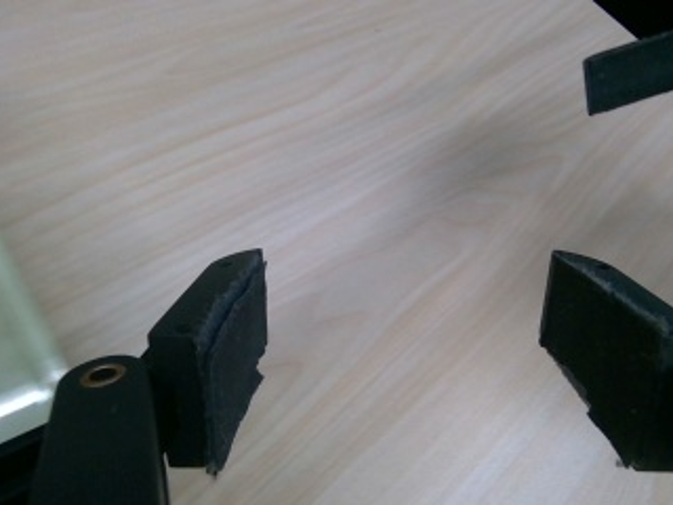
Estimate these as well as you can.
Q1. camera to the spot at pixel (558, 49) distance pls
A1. 38.1 centimeters

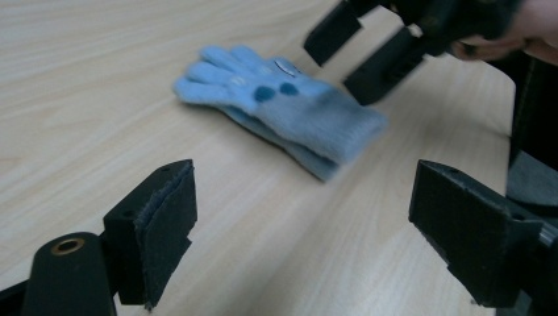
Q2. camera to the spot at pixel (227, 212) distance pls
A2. 14.9 centimeters

